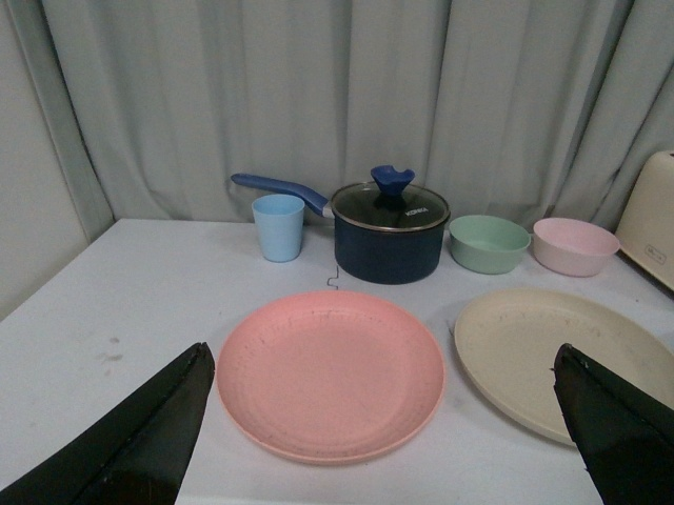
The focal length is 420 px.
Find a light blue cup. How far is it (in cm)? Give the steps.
Position in the image: (277, 213)
Endpoints: (278, 195), (278, 261)
Span in the image = 261 - 195 = 66 px
True span ≈ 10.2 cm
Distance from the camera = focal length × true span / span in the image = 420 × 10.2 / 66 = 64.9 cm
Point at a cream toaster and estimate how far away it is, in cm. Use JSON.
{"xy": [645, 231], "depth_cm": 61.4}
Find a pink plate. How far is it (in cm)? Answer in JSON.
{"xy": [331, 376], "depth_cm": 43.5}
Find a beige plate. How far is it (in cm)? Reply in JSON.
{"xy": [511, 331], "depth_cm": 49.6}
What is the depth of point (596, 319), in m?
0.50
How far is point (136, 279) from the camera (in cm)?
58.7
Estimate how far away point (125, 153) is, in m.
0.65
